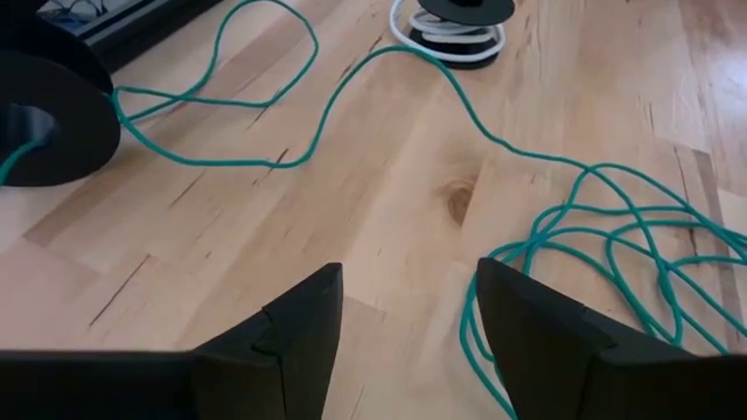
sideways alignment to the small black spool near column 55, row 81:
left by 13.5 centimetres
fingers to the small black spool near column 55, row 81 forward along the gripper's pointing direction:
5.7 centimetres
